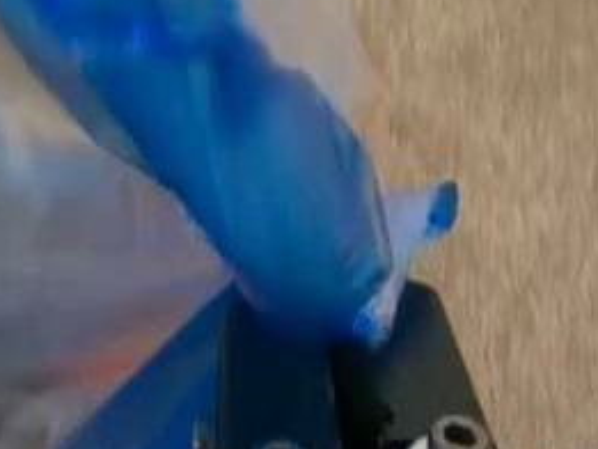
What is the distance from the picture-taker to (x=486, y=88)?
32.7cm

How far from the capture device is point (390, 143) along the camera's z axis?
32.8 cm

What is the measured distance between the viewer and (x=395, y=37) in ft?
1.132

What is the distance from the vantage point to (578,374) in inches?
10.87

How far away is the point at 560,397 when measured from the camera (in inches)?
10.79

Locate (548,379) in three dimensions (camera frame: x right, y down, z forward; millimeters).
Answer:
(90, 43, 277)

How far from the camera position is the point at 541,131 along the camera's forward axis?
31.5 centimetres

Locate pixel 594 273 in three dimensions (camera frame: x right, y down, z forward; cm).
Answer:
(11.1, 1.4, 29.0)

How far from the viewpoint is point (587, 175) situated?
12.01 inches

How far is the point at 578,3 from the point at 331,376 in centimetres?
26.5

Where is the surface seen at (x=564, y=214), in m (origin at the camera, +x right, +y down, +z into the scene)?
(0.103, -0.003, 0.301)

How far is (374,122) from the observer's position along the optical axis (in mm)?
333

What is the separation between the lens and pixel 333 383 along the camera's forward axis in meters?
0.107

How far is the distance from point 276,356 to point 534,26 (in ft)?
0.848
